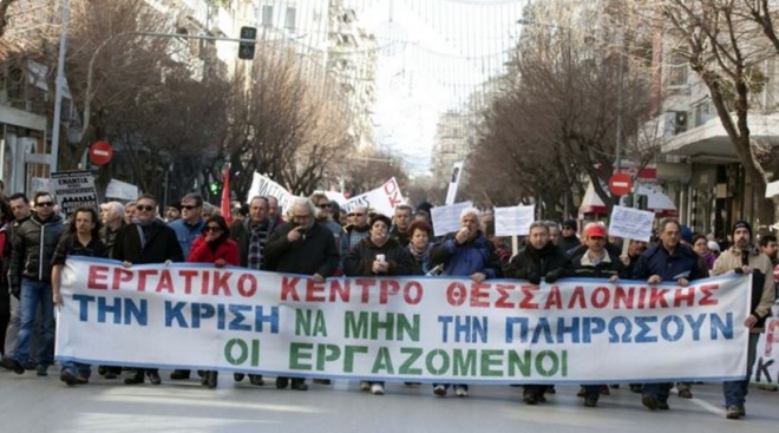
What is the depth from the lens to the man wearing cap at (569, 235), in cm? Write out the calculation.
Edge pixels: (566, 220), (571, 250)
Real size across the line of sight ≈ 36.1 cm
Size in the image = √((571 - 566)² + (250 - 220)²) = 30 px
Focal length ≈ 1460 px
Depth = focal length · real size / size in the image = 1460 · 36.1 / 30 = 1756.9 cm
